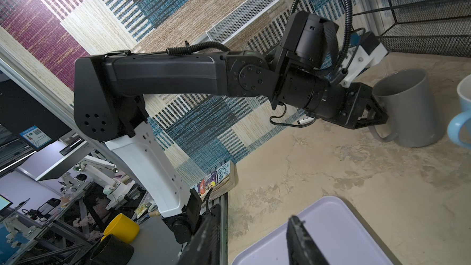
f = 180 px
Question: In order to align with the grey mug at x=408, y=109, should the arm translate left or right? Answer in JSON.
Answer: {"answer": "right"}

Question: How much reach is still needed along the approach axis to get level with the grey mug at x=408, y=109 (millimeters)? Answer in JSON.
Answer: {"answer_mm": 215}

